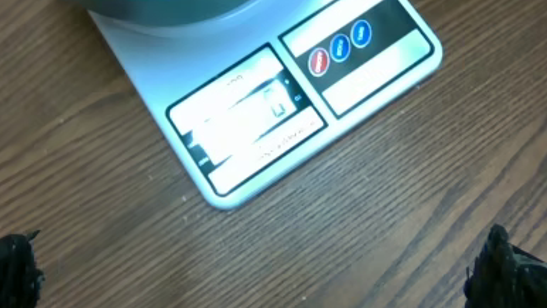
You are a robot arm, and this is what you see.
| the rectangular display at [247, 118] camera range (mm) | 244 |
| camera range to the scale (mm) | 249 |
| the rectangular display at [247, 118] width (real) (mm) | 67 |
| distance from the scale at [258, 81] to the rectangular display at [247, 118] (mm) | 21 |
